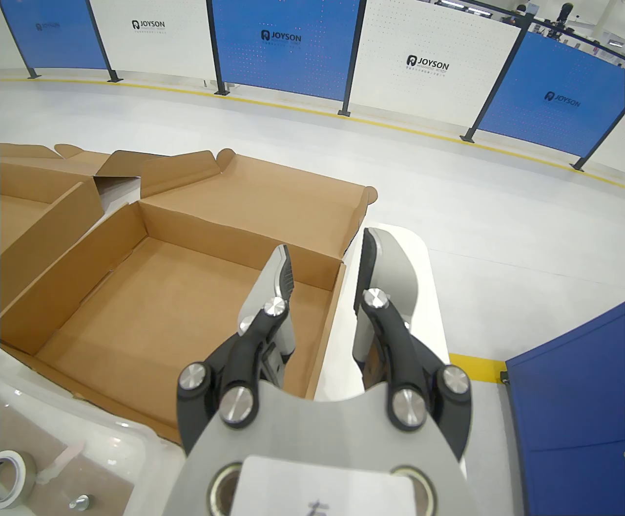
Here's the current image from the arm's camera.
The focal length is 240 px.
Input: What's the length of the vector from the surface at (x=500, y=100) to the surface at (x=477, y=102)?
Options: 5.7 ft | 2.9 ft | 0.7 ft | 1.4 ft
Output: 0.7 ft
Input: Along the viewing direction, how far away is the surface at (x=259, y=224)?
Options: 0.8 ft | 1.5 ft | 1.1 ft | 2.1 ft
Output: 1.1 ft
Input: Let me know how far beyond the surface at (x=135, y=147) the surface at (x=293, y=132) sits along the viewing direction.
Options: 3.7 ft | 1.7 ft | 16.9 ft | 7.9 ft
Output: 1.7 ft
